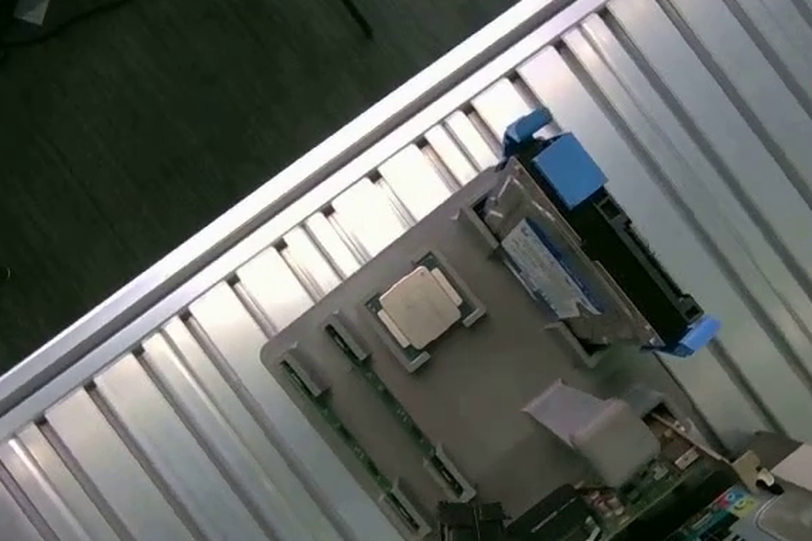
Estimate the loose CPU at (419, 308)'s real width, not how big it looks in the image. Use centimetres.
4.7
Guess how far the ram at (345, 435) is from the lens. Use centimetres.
35.7
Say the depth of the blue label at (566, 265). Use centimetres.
26.1
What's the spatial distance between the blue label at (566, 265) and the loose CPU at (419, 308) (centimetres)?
12.3
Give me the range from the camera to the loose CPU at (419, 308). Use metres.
0.358
